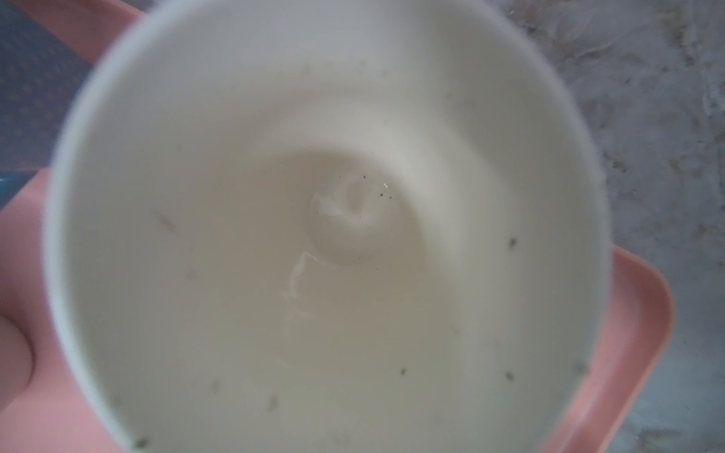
hand move to the salmon-pink rectangular tray @ (69, 430): Left by 17.4cm; down by 8.7cm; forward by 2.5cm
